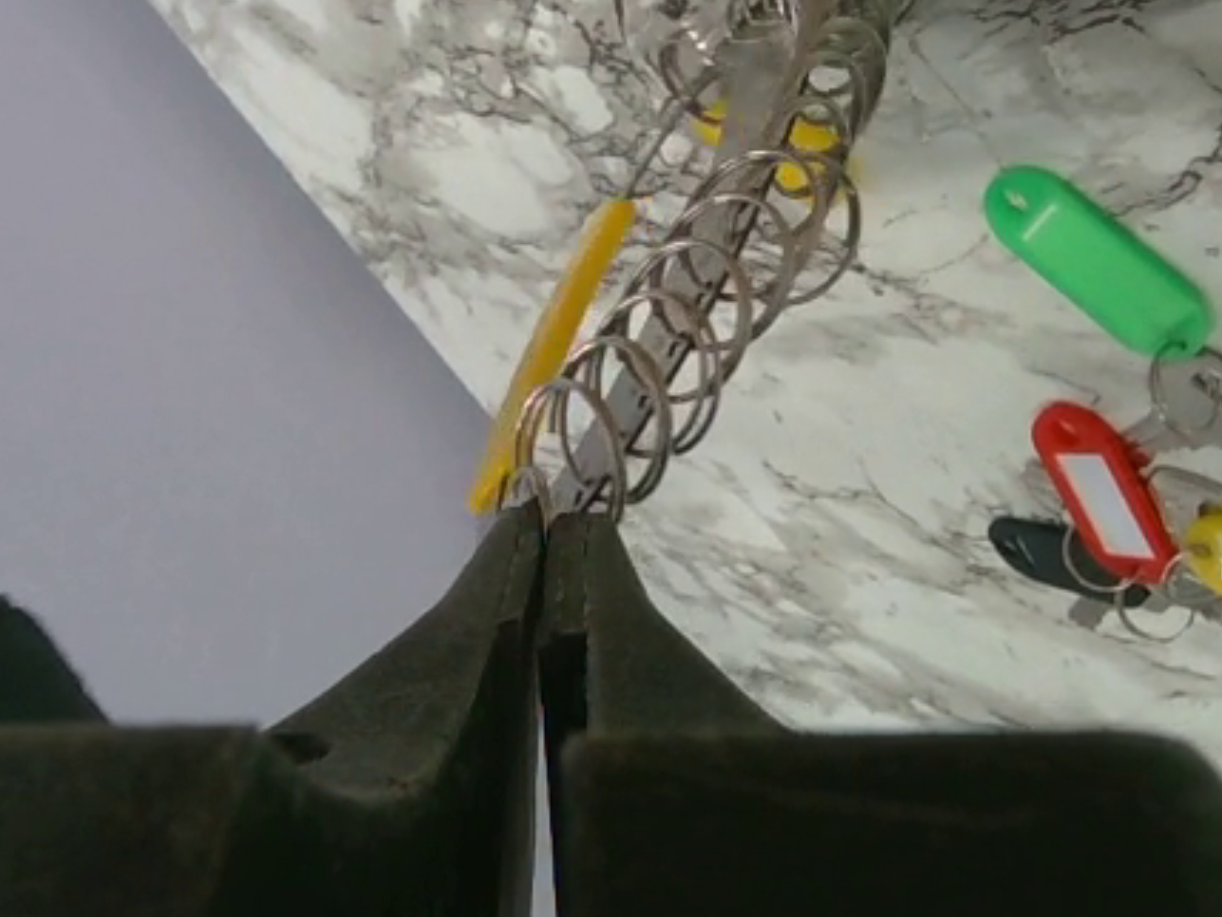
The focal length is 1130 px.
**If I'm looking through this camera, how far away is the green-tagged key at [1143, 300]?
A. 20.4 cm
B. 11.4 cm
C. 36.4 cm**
A

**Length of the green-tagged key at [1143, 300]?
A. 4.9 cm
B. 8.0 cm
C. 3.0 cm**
A

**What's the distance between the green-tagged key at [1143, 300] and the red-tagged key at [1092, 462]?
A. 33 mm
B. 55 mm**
B

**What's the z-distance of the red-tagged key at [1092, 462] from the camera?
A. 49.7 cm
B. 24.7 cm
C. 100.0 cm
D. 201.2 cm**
B

